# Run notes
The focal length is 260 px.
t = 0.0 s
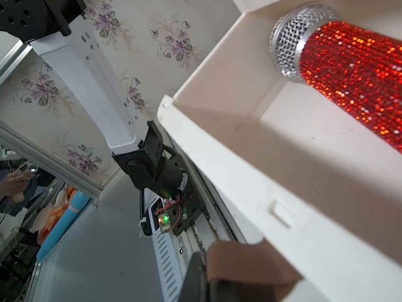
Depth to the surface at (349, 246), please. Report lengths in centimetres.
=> 6.6cm from the camera.
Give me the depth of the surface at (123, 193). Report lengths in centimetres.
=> About 69.2cm.
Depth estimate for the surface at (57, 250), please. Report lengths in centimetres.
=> The surface at (57, 250) sits about 79.0cm away.
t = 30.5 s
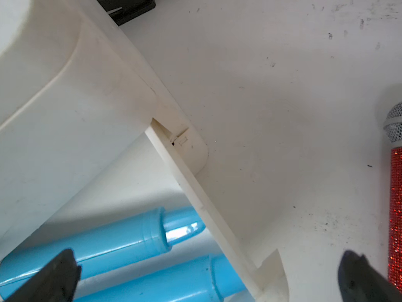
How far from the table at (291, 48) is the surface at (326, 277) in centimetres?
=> Estimated: 24.2cm.
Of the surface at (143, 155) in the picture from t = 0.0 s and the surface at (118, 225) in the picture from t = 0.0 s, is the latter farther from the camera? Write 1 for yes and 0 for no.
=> 1
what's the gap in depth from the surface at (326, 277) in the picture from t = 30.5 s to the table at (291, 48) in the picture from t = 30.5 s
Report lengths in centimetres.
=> 5.4cm, approximately.
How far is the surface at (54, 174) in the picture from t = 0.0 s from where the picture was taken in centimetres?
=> Depth: 72.5cm.
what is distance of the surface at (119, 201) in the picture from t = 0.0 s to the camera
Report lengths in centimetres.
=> The depth is 68.3cm.
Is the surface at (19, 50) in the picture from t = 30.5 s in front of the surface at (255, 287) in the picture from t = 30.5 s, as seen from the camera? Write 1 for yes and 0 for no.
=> 1
